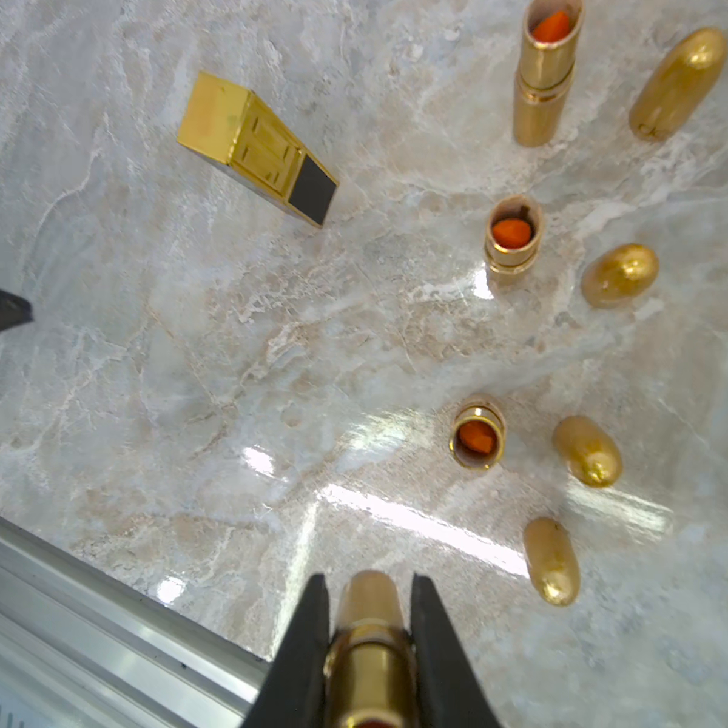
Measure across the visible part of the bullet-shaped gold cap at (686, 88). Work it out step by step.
Actual size: about 1.8 cm
Edges: (657, 67), (702, 100)
Size in the image = sqrt((702 - 657)^2 + (100 - 67)^2) = 56 px
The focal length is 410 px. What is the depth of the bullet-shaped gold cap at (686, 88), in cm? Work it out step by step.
Distance = focal length * actual size / size in the image = 410 * 1.8 / 56 = 13.2 cm
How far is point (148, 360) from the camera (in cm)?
23.4
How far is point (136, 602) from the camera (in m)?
0.242
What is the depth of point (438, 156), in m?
0.185
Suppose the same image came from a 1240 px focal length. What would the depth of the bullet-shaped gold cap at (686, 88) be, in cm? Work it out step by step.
Distance = focal length * actual size / size in the image = 1240 * 1.8 / 56 = 39.9 cm
